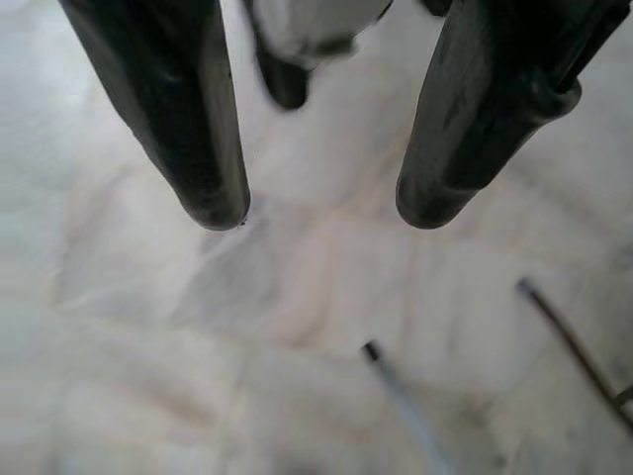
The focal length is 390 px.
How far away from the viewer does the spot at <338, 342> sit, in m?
0.681

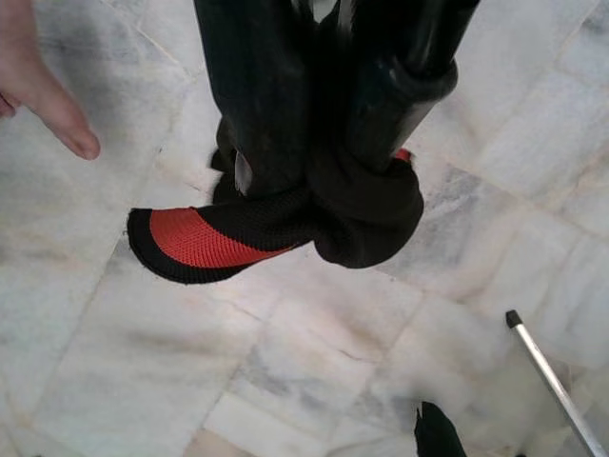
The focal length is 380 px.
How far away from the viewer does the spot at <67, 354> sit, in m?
0.729

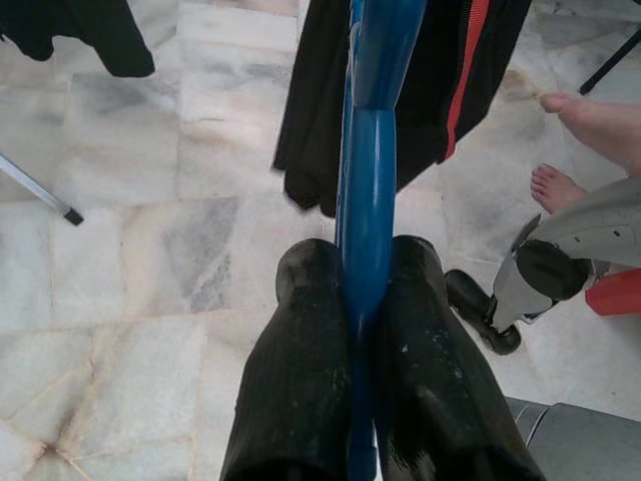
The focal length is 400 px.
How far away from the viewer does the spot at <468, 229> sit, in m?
0.881

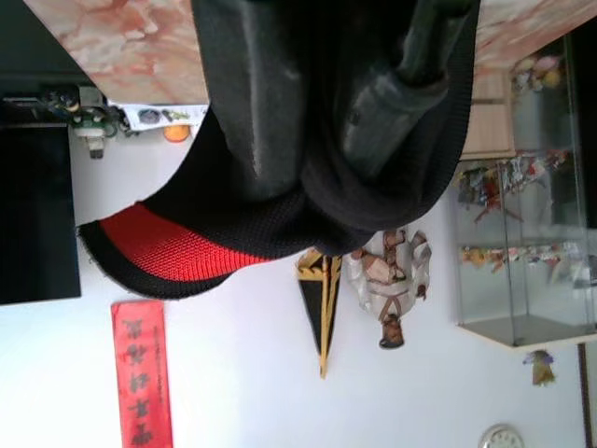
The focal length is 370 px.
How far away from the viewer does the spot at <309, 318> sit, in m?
1.512

